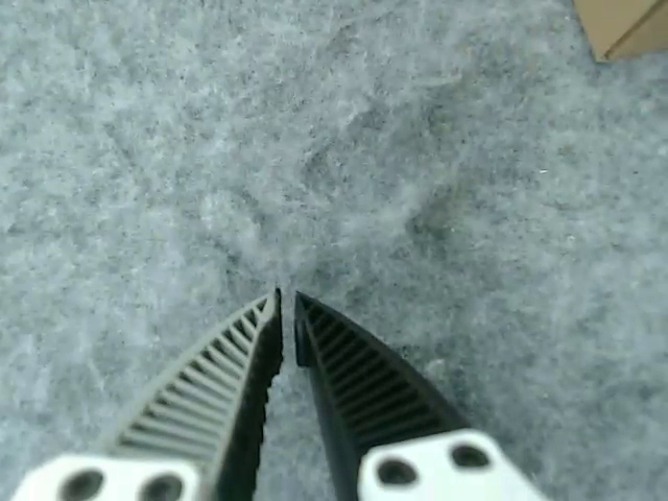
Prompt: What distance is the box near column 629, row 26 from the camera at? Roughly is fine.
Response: about 144 mm

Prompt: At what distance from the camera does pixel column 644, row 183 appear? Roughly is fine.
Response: about 151 mm

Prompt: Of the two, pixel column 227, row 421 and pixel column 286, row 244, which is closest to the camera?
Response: pixel column 227, row 421

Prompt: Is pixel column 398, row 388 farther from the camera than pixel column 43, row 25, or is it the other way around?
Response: pixel column 43, row 25

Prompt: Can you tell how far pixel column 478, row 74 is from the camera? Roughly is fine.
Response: about 156 mm

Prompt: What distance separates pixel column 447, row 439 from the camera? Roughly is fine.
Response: about 77 mm

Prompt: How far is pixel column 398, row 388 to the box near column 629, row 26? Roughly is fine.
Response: about 134 mm

